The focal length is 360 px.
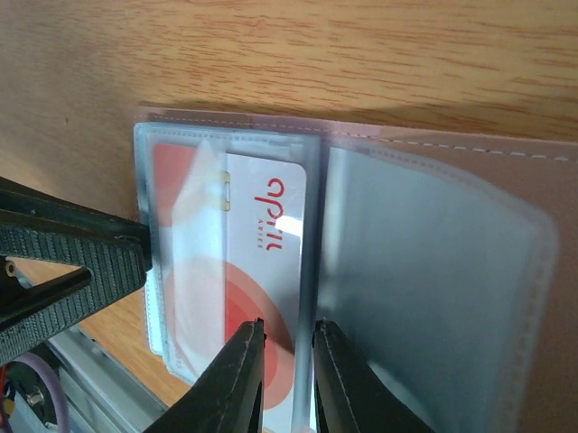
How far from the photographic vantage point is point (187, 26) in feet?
0.360

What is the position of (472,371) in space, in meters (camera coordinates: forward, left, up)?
(0.079, -0.042, -0.035)

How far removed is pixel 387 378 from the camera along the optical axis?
8.8 centimetres

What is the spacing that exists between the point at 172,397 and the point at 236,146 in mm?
139

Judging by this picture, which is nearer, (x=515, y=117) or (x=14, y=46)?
(x=515, y=117)

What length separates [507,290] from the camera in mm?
73

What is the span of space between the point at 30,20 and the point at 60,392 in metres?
0.238

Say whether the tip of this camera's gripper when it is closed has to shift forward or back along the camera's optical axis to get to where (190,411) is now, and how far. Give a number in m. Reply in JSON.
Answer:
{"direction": "back", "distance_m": 0.041}

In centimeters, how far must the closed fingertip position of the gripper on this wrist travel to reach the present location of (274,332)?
0.6

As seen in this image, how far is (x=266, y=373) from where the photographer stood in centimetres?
10.4

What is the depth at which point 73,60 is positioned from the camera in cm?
15.1

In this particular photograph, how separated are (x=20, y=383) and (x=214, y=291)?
10.99 inches

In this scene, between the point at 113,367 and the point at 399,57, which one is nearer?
the point at 399,57

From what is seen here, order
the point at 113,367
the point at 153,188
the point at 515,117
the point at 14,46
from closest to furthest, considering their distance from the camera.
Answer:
the point at 515,117 < the point at 153,188 < the point at 14,46 < the point at 113,367

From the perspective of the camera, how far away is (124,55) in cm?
13.1

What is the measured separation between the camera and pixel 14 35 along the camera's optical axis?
0.176m

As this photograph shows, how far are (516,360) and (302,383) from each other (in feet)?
0.177

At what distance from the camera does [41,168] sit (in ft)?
0.640

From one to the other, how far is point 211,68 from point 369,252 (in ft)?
0.238

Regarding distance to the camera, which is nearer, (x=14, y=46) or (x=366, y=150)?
(x=366, y=150)

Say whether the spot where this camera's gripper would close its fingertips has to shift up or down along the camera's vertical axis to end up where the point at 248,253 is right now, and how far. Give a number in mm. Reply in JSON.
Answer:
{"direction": "up", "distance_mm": 23}

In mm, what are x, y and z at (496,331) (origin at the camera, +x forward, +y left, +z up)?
(75, -44, -25)

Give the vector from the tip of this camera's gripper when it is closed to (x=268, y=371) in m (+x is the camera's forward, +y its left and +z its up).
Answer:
(0.008, 0.006, -0.012)

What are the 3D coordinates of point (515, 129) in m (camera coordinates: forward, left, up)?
(0.068, -0.044, 0.016)

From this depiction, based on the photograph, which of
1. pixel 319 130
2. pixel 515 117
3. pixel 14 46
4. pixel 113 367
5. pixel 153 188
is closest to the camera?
pixel 515 117

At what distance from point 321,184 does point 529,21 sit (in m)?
0.051

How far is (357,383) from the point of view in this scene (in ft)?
0.202
